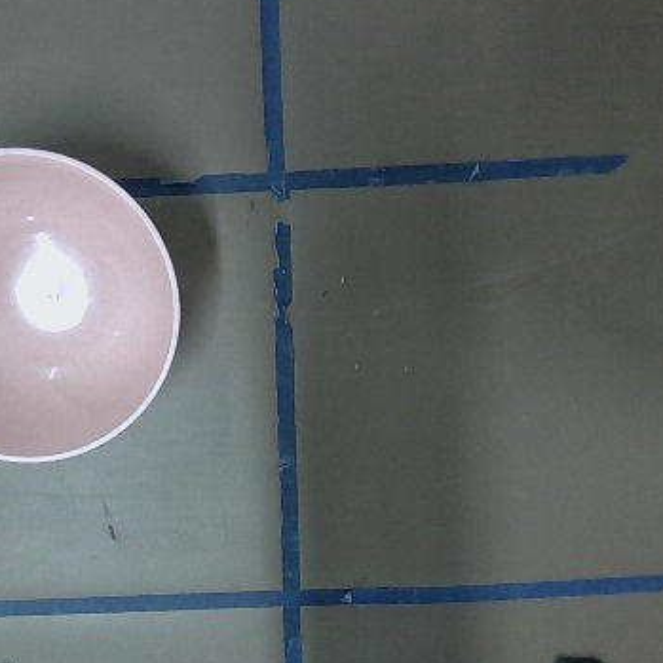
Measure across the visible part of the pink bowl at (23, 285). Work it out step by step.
Physical size: about 14.9 cm
Opposite edges: (22, 149), (22, 460)
Size in pixels = 460 - 149 = 311 px
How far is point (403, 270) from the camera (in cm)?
47.8
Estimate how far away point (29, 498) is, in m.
0.505
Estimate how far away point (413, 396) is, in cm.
49.0
